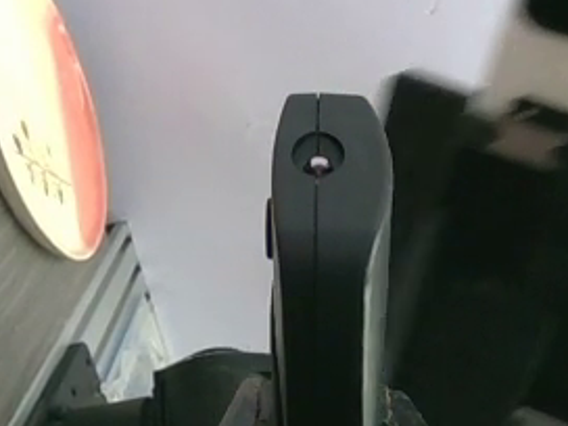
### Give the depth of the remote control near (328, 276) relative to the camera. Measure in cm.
about 8.5 cm

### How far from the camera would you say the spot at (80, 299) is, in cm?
about 60.7 cm

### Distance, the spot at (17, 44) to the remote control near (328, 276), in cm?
about 53.4 cm

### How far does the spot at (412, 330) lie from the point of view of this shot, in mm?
about 224 mm

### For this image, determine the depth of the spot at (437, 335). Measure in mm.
about 223 mm

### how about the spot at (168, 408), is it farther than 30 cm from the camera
yes

